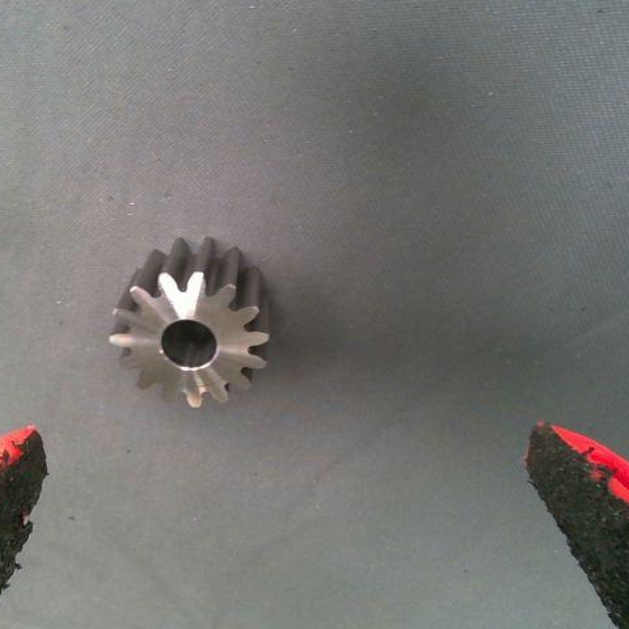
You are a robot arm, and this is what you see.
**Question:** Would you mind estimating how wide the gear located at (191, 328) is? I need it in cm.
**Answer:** 3.9 cm wide.

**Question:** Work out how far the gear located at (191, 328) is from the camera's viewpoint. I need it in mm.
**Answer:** Somewhere near 140 mm.

